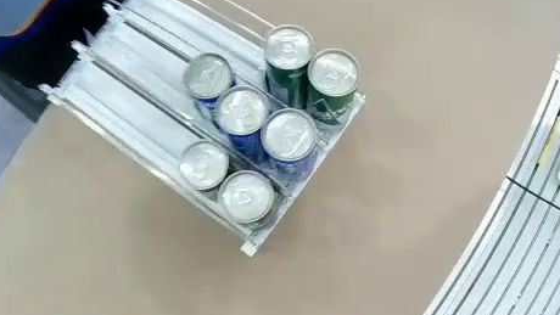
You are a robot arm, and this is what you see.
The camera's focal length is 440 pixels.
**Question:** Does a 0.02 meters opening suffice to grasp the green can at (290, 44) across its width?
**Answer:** No.

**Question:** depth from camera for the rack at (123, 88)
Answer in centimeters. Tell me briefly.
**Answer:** The rack at (123, 88) is at a depth of 60 centimeters.

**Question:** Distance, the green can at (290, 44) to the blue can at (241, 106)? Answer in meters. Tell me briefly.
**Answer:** The distance from the green can at (290, 44) to the blue can at (241, 106) is 0.08 meters.

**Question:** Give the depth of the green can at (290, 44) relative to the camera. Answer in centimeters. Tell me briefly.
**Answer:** The distance from the camera to the green can at (290, 44) is 42 centimeters.

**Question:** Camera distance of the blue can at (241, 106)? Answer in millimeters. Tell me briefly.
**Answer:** The camera sees the blue can at (241, 106) at a depth of 422 millimeters.

